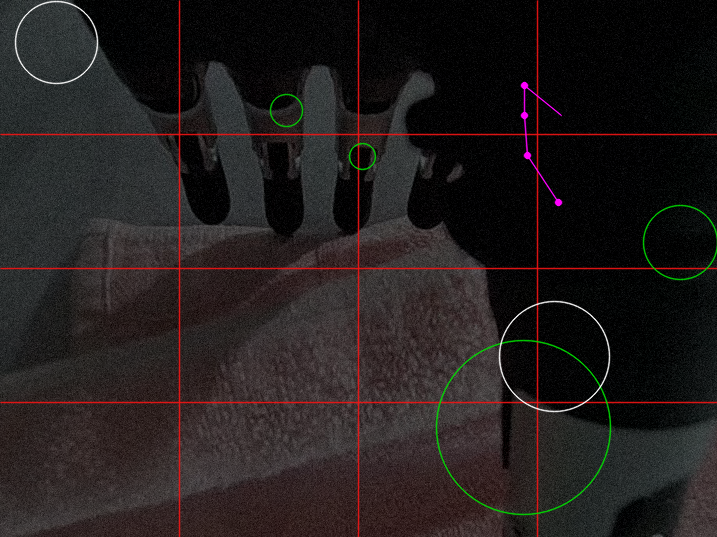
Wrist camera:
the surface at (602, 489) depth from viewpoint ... 88 millimeters
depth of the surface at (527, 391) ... 88 millimeters
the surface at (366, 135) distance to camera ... 139 millimeters
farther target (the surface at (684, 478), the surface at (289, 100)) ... the surface at (289, 100)
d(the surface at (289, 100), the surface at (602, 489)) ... 118 millimeters
